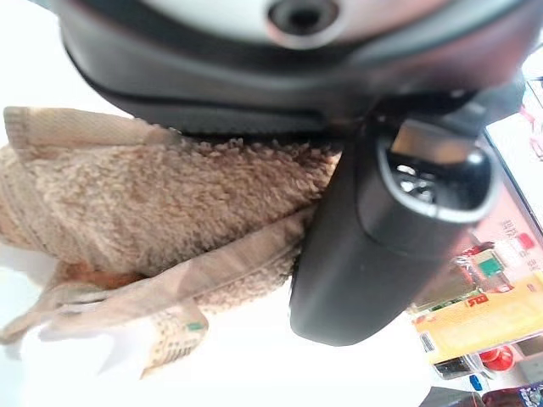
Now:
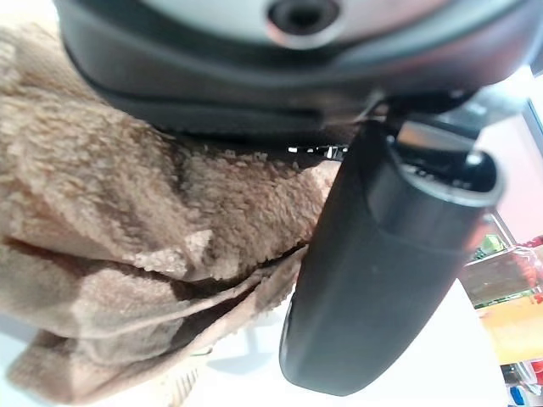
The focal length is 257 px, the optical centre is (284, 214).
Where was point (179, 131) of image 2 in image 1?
on the gripper
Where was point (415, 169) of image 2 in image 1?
on the gripper
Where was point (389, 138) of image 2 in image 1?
on the gripper
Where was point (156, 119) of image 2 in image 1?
on the gripper
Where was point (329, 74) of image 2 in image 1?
on the gripper
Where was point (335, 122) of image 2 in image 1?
on the gripper
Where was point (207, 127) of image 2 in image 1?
on the gripper
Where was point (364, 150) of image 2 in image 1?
on the gripper
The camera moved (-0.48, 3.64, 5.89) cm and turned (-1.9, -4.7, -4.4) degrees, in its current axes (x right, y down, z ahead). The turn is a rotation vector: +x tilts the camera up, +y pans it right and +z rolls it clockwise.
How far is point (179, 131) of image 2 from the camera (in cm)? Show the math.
Same point in image 1: it moves with the camera, so can't triangulate
Depth ≈ 7.3 cm
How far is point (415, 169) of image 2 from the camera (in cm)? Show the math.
Same point in image 1: it moves with the camera, so can't triangulate
Depth ≈ 5.5 cm
